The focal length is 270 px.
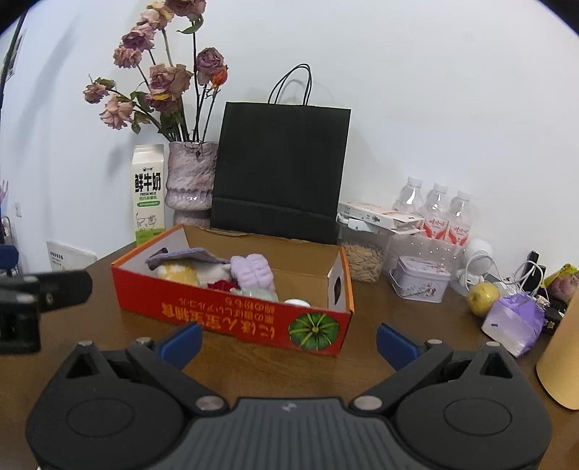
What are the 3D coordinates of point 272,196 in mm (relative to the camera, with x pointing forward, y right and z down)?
(501, -35, -122)

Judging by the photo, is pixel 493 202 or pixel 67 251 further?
pixel 67 251

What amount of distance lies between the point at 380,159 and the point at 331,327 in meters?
0.409

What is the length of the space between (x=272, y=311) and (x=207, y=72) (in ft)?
1.337

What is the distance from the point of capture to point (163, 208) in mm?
533

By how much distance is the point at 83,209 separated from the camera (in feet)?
2.465

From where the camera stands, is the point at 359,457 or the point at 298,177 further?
the point at 298,177

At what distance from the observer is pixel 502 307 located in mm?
352

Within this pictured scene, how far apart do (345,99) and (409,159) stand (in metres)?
0.195

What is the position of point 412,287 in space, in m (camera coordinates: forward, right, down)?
(0.473, 0.230, 0.051)

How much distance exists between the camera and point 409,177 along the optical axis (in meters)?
0.508

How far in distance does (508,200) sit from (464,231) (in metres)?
0.178

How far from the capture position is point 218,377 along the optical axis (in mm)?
268

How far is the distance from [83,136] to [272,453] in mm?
1047

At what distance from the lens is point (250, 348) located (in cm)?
31.9

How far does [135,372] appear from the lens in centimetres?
7.3

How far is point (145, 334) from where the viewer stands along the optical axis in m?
0.307

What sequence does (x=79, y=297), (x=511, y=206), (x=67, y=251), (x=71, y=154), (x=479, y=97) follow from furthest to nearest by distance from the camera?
(x=67, y=251)
(x=71, y=154)
(x=511, y=206)
(x=479, y=97)
(x=79, y=297)

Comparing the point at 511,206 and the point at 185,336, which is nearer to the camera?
the point at 185,336

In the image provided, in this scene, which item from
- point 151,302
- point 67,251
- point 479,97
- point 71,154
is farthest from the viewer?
point 67,251

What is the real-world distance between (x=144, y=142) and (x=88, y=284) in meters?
0.684

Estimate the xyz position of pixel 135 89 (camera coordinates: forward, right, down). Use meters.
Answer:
(0.567, -0.451, -0.500)

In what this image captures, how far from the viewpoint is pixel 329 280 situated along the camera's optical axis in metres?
0.498
